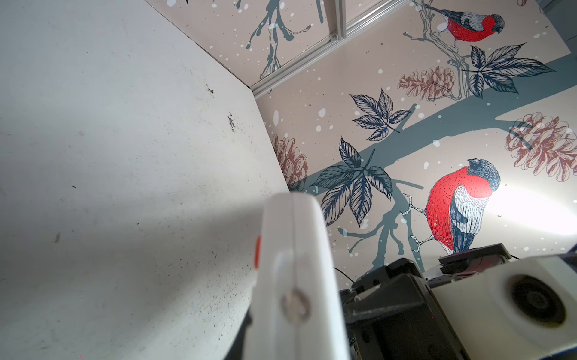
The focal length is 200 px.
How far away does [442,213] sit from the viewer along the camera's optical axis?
0.695 meters

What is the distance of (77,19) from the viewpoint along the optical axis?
266 mm

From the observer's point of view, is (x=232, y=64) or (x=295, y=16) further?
(x=232, y=64)

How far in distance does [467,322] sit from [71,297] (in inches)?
11.87

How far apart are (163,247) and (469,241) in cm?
87.8

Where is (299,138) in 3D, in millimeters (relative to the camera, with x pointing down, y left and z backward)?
(-147, -53, -862)

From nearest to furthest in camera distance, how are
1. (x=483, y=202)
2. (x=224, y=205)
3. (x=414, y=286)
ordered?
(x=414, y=286) → (x=224, y=205) → (x=483, y=202)

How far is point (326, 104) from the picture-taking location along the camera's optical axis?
82.4 centimetres

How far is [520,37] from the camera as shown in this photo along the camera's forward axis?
0.624m

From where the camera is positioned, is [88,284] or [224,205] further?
[224,205]

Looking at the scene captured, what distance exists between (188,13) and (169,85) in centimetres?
26.3

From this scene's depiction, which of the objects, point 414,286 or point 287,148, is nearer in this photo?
point 414,286

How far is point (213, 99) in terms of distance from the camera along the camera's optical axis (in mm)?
525

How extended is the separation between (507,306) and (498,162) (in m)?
0.768

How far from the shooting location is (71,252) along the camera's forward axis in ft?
0.584

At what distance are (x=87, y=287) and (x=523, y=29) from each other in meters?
1.130

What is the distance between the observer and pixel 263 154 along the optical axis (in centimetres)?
70.3

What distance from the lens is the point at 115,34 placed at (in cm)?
31.6

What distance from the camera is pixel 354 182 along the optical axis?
78.9cm

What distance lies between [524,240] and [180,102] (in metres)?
1.028

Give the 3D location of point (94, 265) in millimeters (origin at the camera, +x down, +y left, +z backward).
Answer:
(78, 179, -188)

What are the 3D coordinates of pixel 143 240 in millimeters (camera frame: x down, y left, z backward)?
(70, 168, -236)

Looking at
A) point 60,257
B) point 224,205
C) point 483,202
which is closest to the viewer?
point 60,257
